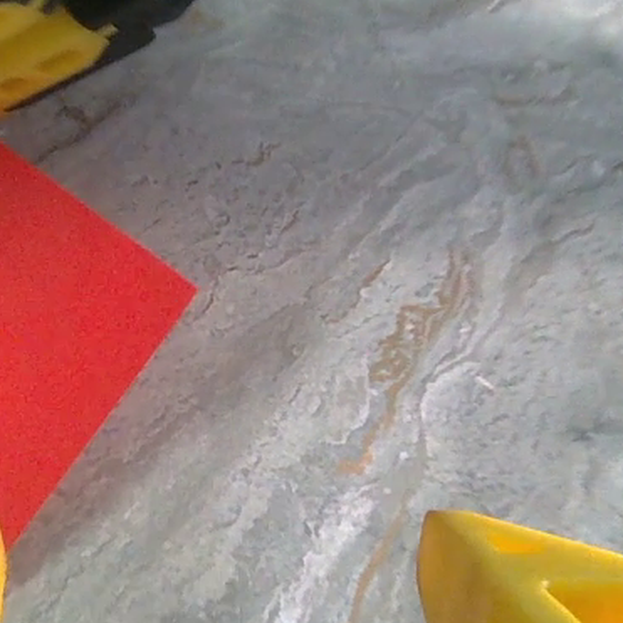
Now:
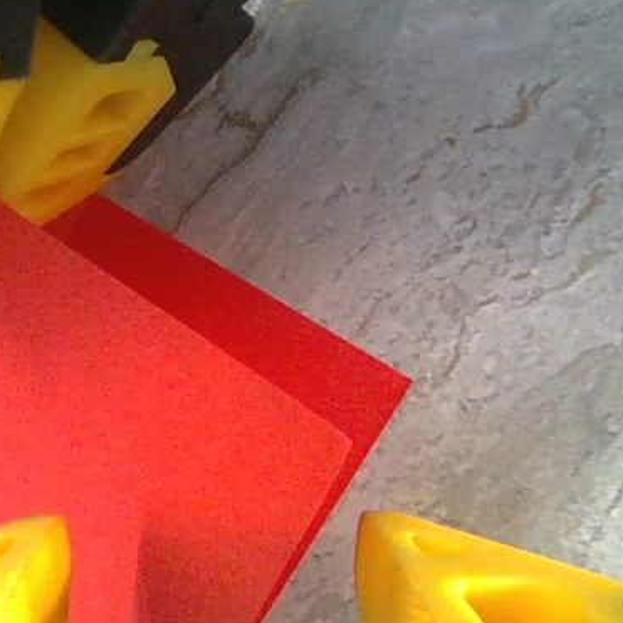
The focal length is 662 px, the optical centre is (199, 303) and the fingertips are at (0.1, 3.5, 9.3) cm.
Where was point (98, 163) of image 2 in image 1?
[9, 99]
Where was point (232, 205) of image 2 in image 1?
[63, 172]
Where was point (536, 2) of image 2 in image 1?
[274, 96]
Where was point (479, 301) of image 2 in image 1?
[227, 267]
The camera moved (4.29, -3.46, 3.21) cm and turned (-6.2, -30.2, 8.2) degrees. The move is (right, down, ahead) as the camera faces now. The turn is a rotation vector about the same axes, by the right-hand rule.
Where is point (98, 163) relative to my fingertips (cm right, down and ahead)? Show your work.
Same point in image 1: (9, 99)
Lens distortion: small
Corrected for the turn = (9, 99) rotated by (6.2, 30.2, -8.2) degrees = (331, 26)
Disparity in x = 331 - 98 = 233 px
Pixels from centre = 331 - 199 = 132 px
Depth = (focal length * move right - pixels from centre * move ahead) / disparity = (662 * 4.29 - 132 * 3.21) / 233 = (2839.98 - 423.72) / 233 = 2416.26 / 233 = 10.4 cm
Right of the camera = (x - centre x) * depth / focal length = (98 - 199) * 10.4 / 662 = -1.6 cm
Down from the camera = (y - centre y) * depth / focal length = (163 - 303) * 10.4 / 662 = -2.2 cm
From the fingertips = (right, down, depth) - fingertips = (-1.6, -2.2, 10.4) - (0.1, 3.5, 9.3) = (-1.7, -5.7, 1.1) cm
Is that point where the fingertips would close? no
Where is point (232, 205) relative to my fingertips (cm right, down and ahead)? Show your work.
Same point in image 1: (63, 172)
Lens distortion: small
Corrected for the turn = (63, 172) rotated by (6.2, 30.2, -8.2) degrees = (397, 86)
Disparity in x = 397 - 232 = 165 px
Pixels from centre = 397 - 199 = 198 px
Depth = (focal length * move right - pixels from centre * move ahead) / disparity = (662 * 4.29 - 198 * 3.21) / 165 = (2839.98 - 635.58) / 165 = 2204.4 / 165 = 13.4 cm
Right of the camera = (x - centre x) * depth / focal length = (232 - 199) * 13.4 / 662 = 0.7 cm
Down from the camera = (y - centre y) * depth / focal length = (205 - 303) * 13.4 / 662 = -2.0 cm
From the fingertips = (right, down, depth) - fingertips = (0.7, -2.0, 13.4) - (0.1, 3.5, 9.3) = (0.6, -5.5, 4.1) cm
Is that point where the fingertips would close? no
